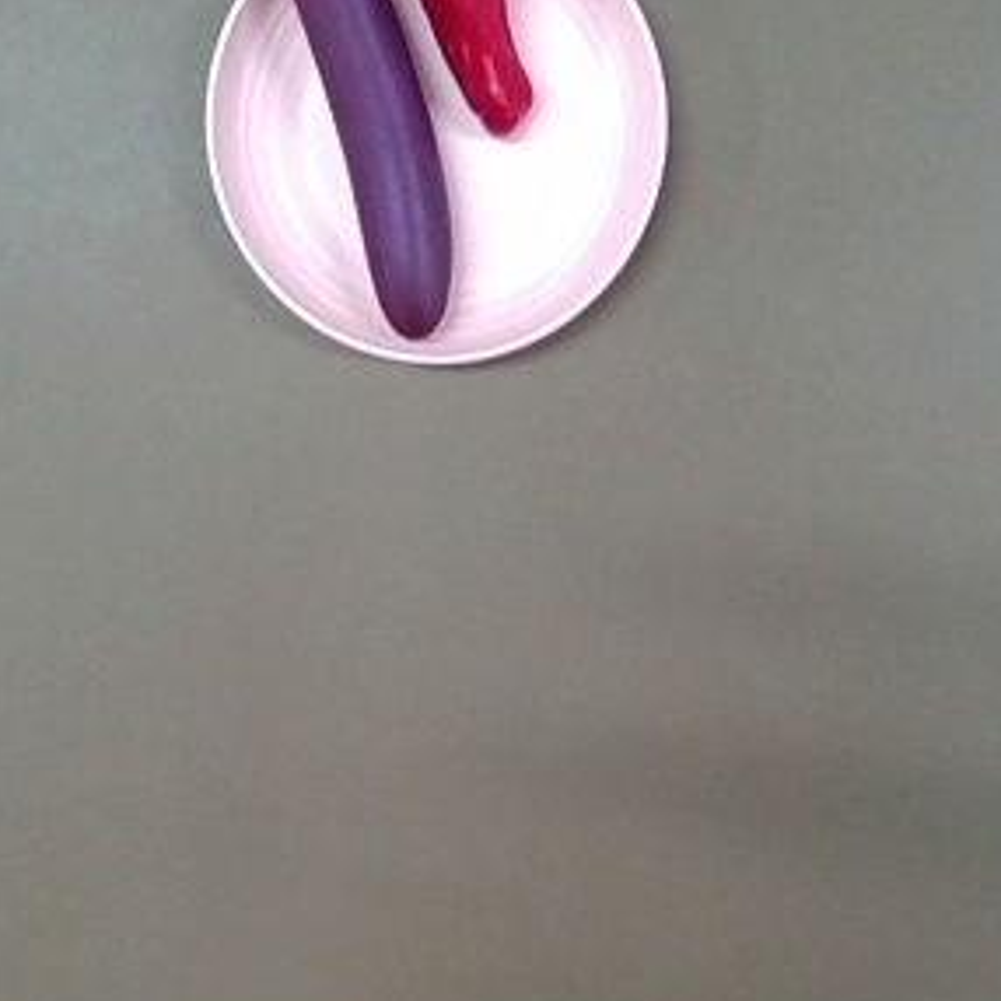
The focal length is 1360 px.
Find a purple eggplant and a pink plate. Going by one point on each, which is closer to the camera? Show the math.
Purple eggplant: pixel (348, 15), depth ~ 54.3 cm
Pink plate: pixel (558, 197), depth ~ 60.2 cm
Compare the depths: 54.3 < 60.2
Answer: purple eggplant
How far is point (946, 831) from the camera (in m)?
0.671
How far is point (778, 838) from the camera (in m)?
0.673
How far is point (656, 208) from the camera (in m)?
0.610
